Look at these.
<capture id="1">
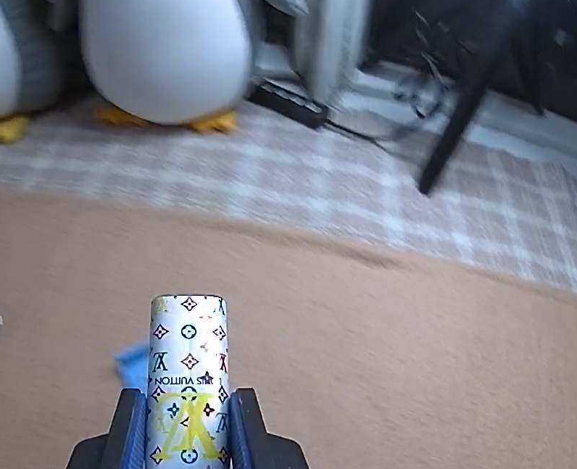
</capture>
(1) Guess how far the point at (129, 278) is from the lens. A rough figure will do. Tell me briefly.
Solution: About 22 cm.
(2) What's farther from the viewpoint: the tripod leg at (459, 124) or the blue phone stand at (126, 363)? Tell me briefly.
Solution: The tripod leg, by depth.
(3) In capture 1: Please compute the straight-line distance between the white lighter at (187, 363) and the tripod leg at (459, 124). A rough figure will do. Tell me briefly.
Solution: The distance is about 24 cm.
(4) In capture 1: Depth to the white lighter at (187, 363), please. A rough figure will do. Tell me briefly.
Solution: 12 cm from the camera.
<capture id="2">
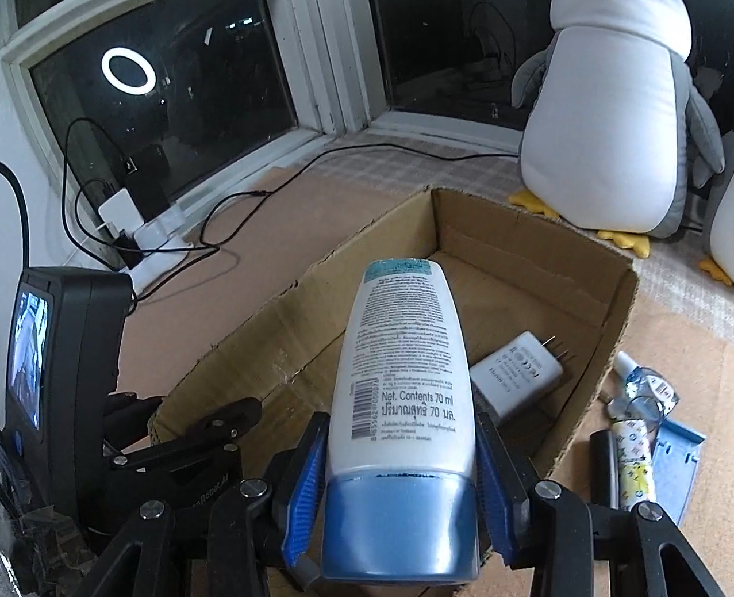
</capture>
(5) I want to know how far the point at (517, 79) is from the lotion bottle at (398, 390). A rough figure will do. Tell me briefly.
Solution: About 35 cm, straight-line.
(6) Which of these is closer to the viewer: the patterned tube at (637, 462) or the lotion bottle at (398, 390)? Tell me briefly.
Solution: Looks like the lotion bottle.
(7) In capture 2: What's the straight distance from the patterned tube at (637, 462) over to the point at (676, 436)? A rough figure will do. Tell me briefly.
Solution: Estimated: 4 cm.
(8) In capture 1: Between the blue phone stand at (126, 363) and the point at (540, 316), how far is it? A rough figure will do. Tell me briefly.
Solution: Somewhere around 24 cm.
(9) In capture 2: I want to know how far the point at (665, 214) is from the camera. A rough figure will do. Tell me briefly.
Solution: I'd estimate 23 cm.
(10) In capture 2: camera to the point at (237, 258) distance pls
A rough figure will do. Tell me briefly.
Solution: I'd estimate 36 cm.
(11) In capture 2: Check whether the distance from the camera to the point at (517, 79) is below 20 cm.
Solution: No
